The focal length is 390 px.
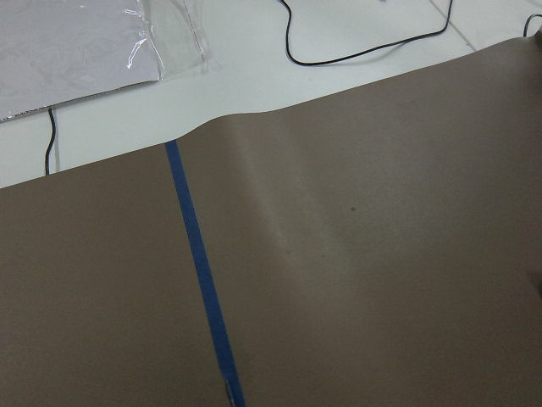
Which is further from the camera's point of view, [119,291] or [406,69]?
[406,69]

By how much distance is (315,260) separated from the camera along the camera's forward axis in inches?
11.13

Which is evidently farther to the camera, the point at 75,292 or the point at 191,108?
the point at 191,108

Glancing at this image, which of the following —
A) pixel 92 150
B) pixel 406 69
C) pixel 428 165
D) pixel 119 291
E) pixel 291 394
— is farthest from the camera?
pixel 406 69

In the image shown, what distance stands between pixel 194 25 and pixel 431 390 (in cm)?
55.1

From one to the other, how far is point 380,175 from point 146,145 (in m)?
0.292

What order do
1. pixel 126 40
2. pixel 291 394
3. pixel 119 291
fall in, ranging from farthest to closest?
pixel 126 40
pixel 119 291
pixel 291 394

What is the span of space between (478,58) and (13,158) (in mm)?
525

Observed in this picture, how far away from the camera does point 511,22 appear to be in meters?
0.557

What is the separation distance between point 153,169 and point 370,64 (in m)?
0.345

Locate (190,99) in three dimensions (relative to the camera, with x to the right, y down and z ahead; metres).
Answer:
(-0.104, -0.137, 0.510)

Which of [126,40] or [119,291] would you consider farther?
[126,40]

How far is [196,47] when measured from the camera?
55.8 centimetres

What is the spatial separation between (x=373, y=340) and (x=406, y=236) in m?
0.080

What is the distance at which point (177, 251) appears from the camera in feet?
0.956

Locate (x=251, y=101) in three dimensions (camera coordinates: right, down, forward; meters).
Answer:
(-0.025, -0.134, 0.505)

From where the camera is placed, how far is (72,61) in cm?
54.7

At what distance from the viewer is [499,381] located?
0.783 ft

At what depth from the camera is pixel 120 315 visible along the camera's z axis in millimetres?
270

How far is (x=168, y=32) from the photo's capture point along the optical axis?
0.575m

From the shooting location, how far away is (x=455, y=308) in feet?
0.857

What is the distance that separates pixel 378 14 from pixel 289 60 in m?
0.161

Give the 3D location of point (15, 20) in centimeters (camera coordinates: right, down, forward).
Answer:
(-38.8, -28.0, 59.3)
